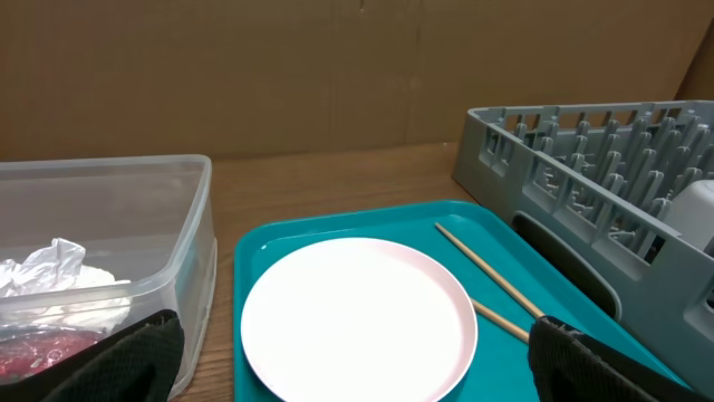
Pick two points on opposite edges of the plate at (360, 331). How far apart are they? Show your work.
True size ≈ 18.6 cm
Edges: (241, 319), (475, 319)
Size in pixels = 475 − 241 = 234 px
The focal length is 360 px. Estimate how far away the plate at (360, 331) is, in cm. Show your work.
Distance from the camera = focal length × true size / size in pixels = 360 × 18.6 / 234 = 28.6 cm
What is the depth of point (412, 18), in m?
0.563
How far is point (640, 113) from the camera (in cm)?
59.8
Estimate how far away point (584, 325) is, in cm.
31.4
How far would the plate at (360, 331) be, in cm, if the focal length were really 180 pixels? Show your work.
Distance from the camera = focal length × true size / size in pixels = 180 × 18.6 / 234 = 14.3 cm
